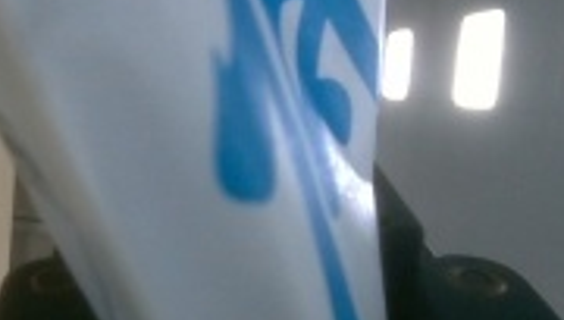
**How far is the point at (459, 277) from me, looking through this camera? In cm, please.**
About 7.9 cm from the camera.

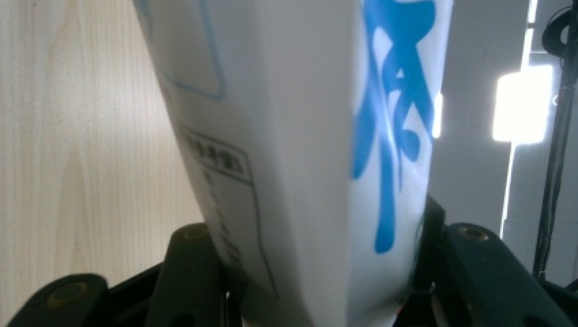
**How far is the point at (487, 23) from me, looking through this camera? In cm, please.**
About 141.8 cm from the camera.

